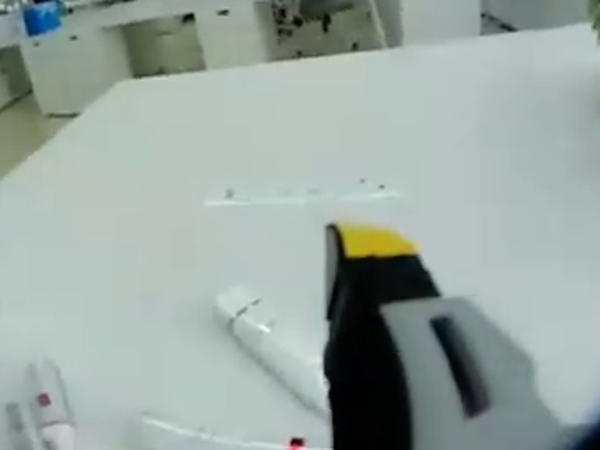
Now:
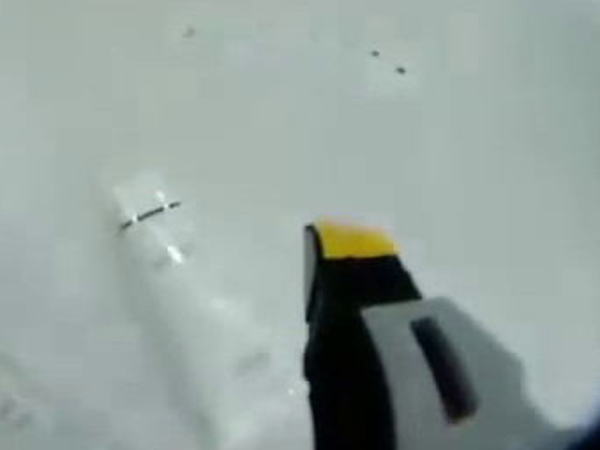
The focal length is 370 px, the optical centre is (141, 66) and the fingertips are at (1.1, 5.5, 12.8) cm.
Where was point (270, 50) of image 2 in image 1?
[289, 196]
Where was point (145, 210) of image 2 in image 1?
[239, 309]
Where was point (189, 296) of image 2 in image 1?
[284, 352]
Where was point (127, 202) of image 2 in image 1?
[228, 305]
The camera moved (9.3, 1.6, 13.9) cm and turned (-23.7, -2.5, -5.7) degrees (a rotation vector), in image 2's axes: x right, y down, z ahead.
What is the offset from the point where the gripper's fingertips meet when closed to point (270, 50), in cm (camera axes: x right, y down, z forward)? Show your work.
Same point in image 1: (289, 196)
Lens distortion: too large to triangulate
Depth by eye ≈ 35.2 cm
Right of the camera ≈ 12.8 cm
Down from the camera ≈ -1.6 cm
From the fingertips = (right, down, depth) - fingertips = (12.8, -1.6, 35.2) - (1.1, 5.5, 12.8) = (11.7, -7.1, 22.4) cm
Would closing now pinch that exact spot? no
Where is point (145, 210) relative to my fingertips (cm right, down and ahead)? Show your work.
Same point in image 1: (239, 309)
Lens distortion: too large to triangulate
Depth by eye ≈ 24.0 cm
Right of the camera ≈ 0.3 cm
Down from the camera ≈ 9.9 cm
From the fingertips = (right, down, depth) - fingertips = (0.3, 9.9, 24.0) - (1.1, 5.5, 12.8) = (-0.8, 4.4, 11.2) cm
Would closing now pinch that exact spot? no
